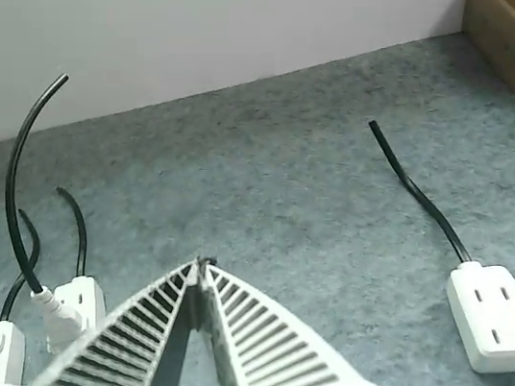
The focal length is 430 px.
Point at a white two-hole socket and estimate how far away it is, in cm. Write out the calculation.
Position in the image: (484, 295)
Endpoints: (484, 267), (484, 372)
Size in pixels = 372 − 267 = 105 px
Actual size ≈ 5.2 cm
Depth = focal length × actual size / size in pixels = 430 × 5.2 / 105 = 21.3 cm
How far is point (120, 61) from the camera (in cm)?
43.1
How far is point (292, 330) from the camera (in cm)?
8.8
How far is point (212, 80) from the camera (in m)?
0.448
